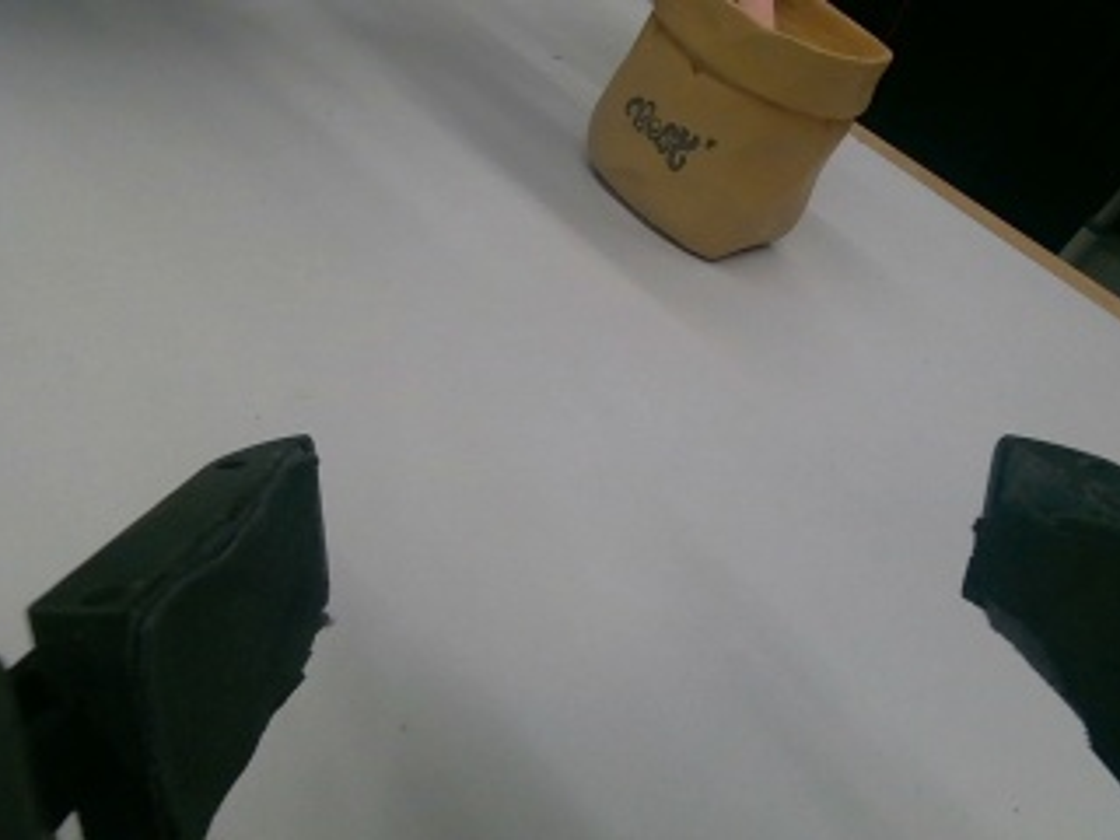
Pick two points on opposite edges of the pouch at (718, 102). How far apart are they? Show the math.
Actual size: about 7.6 cm
Edges: (631, 50), (822, 166)
Apparent size = sqrt((822 - 631)^2 + (166 - 50)^2) = 223 px
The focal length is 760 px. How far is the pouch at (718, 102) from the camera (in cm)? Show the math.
Distance = focal length * actual size / apparent size = 760 * 7.6 / 223 = 25.9 cm
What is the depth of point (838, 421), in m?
0.228
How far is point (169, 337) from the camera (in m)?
0.169
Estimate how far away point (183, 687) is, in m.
0.062
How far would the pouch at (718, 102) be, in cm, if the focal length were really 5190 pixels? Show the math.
Distance = focal length * actual size / apparent size = 5190 * 7.6 / 223 = 176.9 cm
